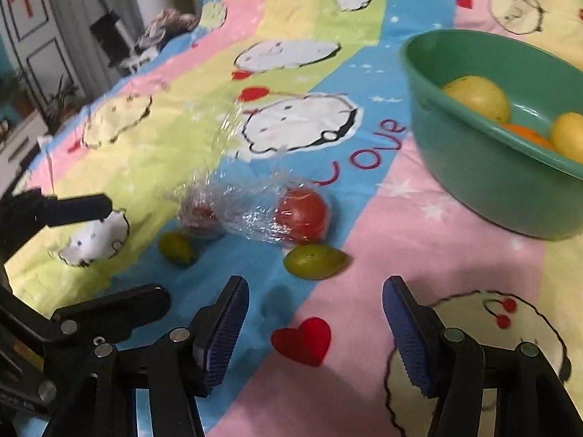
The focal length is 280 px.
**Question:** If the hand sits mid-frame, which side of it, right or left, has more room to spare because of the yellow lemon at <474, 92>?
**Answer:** Left

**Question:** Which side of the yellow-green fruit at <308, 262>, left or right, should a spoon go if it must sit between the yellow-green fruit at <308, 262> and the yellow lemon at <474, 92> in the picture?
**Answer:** Right

